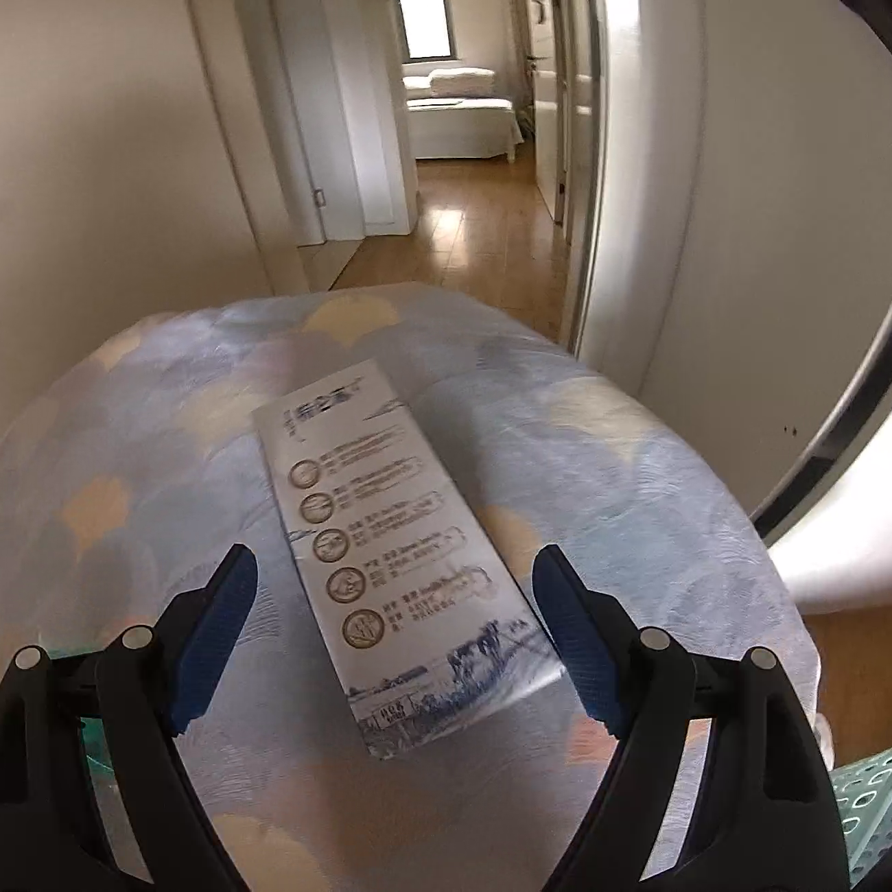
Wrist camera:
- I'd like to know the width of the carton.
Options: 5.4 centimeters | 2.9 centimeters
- 5.4 centimeters
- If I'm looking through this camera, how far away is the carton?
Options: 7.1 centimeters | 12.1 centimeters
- 12.1 centimeters
